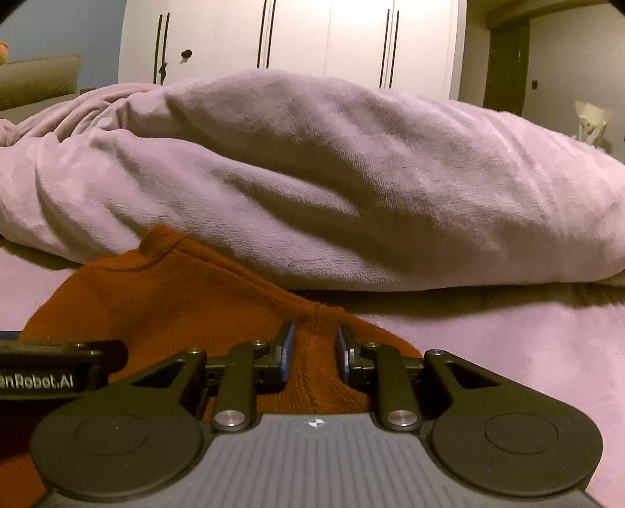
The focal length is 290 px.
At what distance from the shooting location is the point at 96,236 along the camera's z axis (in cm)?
17.7

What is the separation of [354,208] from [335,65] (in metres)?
1.905

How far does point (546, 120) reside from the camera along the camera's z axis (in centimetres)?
176.4

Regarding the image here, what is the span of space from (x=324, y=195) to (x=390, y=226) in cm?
4.4

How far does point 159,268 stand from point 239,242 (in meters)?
0.055

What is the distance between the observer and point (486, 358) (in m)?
0.147

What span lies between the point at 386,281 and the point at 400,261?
0.052ft

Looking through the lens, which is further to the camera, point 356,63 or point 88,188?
point 356,63

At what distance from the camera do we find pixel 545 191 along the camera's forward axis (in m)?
0.164

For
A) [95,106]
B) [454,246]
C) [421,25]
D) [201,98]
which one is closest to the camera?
[454,246]

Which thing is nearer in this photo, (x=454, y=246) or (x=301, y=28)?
(x=454, y=246)

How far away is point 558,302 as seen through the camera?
0.635 ft

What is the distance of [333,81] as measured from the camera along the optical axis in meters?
0.186

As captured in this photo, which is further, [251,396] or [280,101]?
[280,101]

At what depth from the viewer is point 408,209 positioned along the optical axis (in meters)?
0.165

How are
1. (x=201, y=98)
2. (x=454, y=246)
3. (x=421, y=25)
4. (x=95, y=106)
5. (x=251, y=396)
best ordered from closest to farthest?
(x=251, y=396)
(x=454, y=246)
(x=201, y=98)
(x=95, y=106)
(x=421, y=25)

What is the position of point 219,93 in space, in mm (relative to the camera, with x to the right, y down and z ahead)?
(-79, -137, 195)

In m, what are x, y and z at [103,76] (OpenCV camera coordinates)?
(-1.565, -1.388, 1.349)

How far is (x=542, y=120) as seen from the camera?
5.999 feet

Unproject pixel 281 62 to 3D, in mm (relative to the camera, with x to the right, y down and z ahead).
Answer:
(-236, -1328, 1568)

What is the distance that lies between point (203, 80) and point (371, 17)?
193.4cm

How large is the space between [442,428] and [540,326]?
0.180 m

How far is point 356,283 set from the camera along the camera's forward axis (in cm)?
18.4
